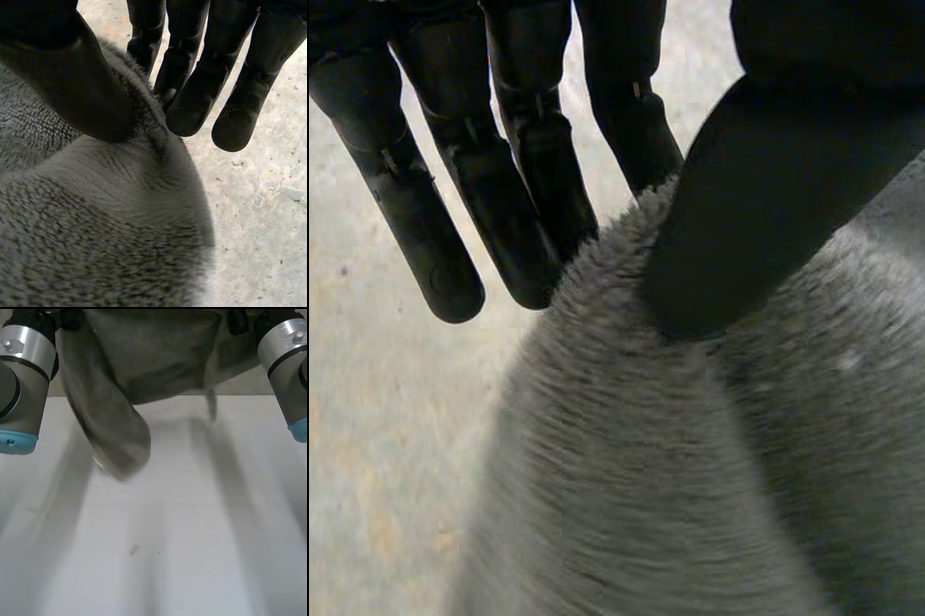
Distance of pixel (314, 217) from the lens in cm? 62.5 centimeters
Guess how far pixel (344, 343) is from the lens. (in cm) 56.6 centimeters
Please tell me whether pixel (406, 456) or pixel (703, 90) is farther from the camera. pixel (703, 90)
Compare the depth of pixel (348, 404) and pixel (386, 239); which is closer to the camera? pixel (348, 404)
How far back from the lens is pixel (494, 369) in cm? 57.4 centimeters
